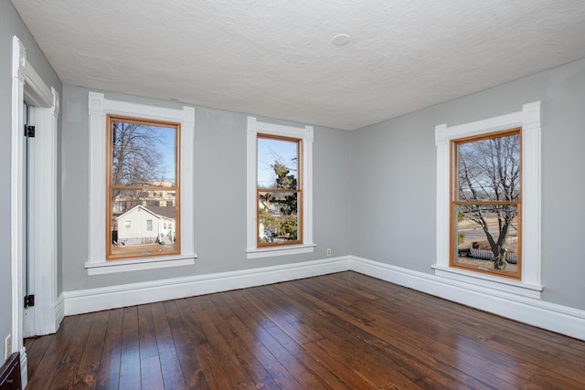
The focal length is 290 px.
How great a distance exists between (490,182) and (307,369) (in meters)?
3.06

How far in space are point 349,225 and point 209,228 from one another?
8.67 feet

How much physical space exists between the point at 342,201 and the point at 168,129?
3.17m

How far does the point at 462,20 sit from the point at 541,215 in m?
2.20

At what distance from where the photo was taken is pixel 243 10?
6.79 feet

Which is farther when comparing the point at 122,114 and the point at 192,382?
the point at 122,114

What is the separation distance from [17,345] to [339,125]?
15.6ft

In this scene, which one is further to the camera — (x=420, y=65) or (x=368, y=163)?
(x=368, y=163)

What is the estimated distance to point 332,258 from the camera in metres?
5.30

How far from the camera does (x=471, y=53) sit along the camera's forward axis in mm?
2639

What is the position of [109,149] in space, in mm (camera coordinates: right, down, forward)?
(-2257, -563, 3598)

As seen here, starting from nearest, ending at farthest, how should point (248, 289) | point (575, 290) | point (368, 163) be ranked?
point (575, 290)
point (248, 289)
point (368, 163)

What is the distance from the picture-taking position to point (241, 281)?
14.3 ft

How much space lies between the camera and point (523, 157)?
3.19 m

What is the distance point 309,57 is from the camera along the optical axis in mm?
2732

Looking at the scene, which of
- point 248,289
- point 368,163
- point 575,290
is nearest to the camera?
point 575,290

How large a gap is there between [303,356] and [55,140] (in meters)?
3.20

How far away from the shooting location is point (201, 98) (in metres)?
3.79

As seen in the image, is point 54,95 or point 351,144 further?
point 351,144

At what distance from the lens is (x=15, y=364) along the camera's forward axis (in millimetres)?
1926

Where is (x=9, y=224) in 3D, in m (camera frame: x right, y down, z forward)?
(-1.86, 0.19, 1.92)

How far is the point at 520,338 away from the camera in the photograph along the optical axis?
110 inches

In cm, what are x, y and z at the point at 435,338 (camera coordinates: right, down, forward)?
(137, 137, 279)
